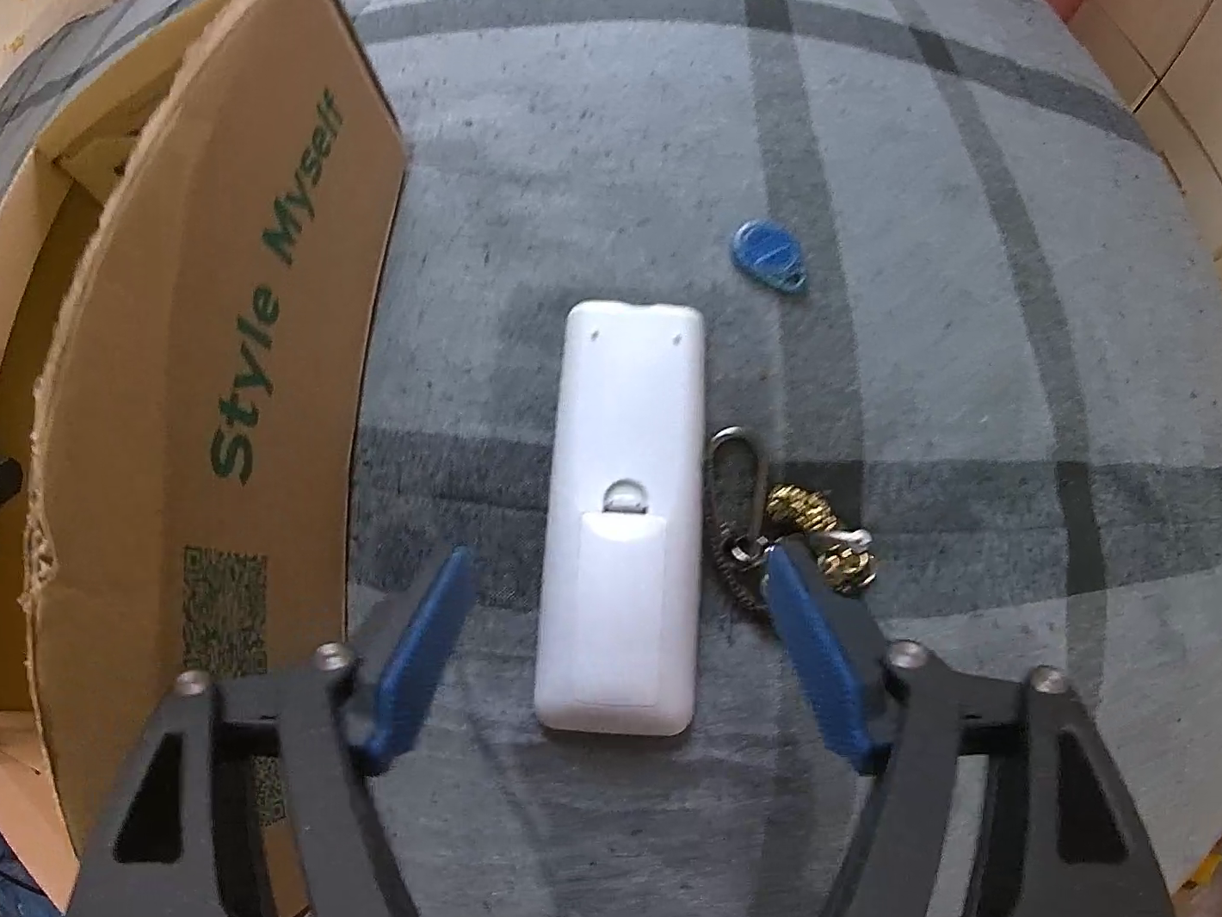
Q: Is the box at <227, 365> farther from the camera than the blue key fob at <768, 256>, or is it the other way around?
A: the blue key fob
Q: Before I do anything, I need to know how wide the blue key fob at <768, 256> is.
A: approx. 3.1 cm
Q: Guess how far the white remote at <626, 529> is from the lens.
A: approx. 14.5 cm
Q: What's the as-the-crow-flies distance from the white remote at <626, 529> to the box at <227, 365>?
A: approx. 11.4 cm
